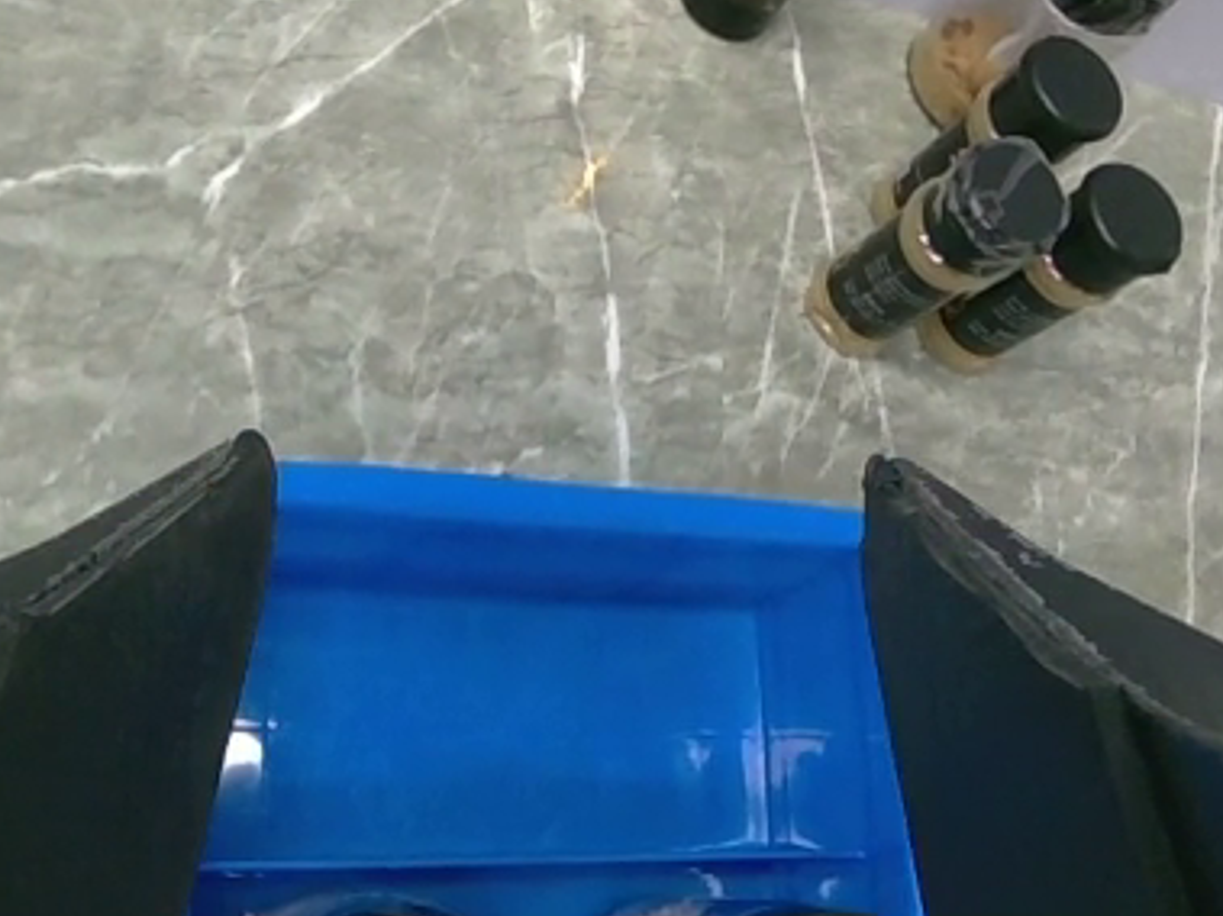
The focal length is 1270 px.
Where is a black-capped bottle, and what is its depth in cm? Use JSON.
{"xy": [1124, 237], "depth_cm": 41.3}
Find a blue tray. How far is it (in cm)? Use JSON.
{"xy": [537, 704], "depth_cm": 38.9}
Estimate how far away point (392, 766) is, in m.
0.368
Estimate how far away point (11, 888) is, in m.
0.087
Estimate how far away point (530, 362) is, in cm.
43.7
